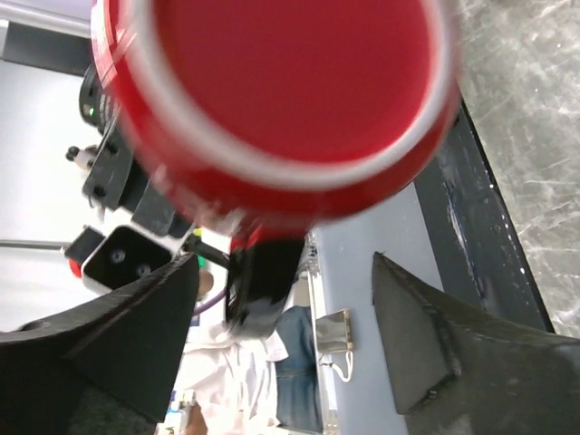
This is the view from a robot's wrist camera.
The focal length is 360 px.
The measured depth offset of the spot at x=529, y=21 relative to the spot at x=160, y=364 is 28.3 centimetres.
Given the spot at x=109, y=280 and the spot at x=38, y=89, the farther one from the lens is the spot at x=38, y=89.
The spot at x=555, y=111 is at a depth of 35.4 centimetres.
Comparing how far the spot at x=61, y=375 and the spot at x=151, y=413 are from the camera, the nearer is the spot at x=61, y=375.
